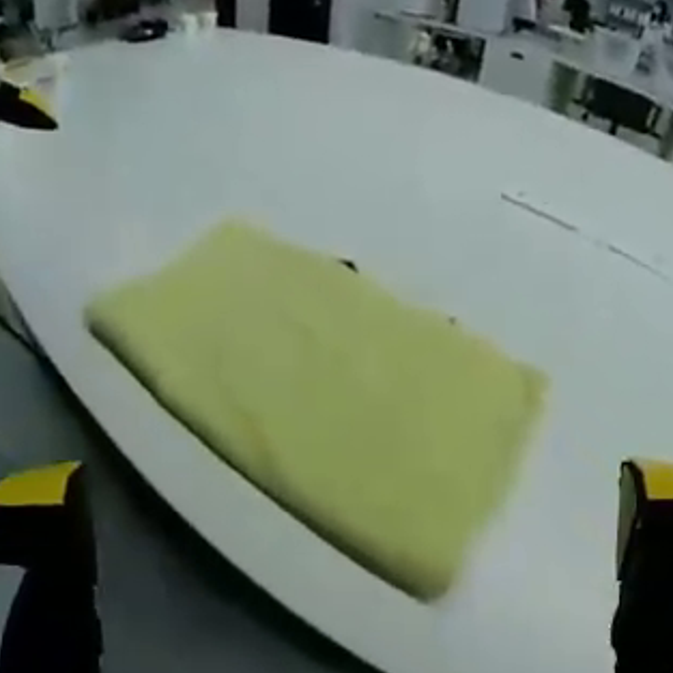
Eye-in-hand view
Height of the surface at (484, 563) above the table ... 0.0 centimetres
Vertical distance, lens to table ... 28.6 centimetres
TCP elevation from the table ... 16.5 centimetres
